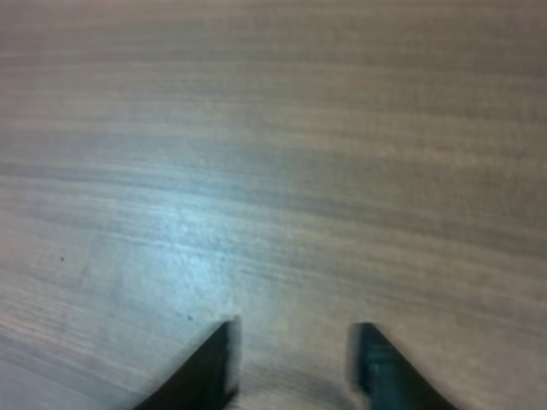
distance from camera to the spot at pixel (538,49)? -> 256 millimetres.
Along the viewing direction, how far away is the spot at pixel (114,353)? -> 283 millimetres.
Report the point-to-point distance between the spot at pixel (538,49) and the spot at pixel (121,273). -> 363 millimetres.
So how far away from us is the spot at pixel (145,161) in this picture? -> 340 millimetres.
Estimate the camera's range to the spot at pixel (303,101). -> 307 millimetres.
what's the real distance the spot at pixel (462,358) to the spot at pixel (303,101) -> 219 millimetres.
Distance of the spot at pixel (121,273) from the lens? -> 306 millimetres.
